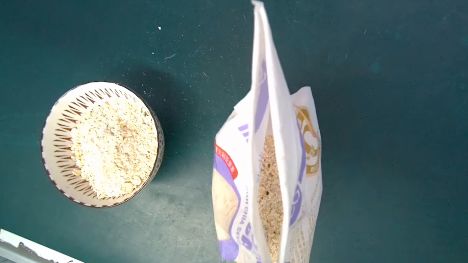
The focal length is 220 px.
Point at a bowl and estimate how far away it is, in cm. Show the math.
Position in the image: (90, 93)
Edges: (60, 98), (140, 190)
Size in pixels = sqrt((140 - 60)^2 + (190 - 98)^2) = 122 px
Actual size: about 11.4 cm
Distance from the camera = focal length * actual size / size in pixels = 220 * 11.4 / 122 = 20.6 cm
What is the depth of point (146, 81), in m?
0.272
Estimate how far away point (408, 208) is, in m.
0.273
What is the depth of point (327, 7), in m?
0.276
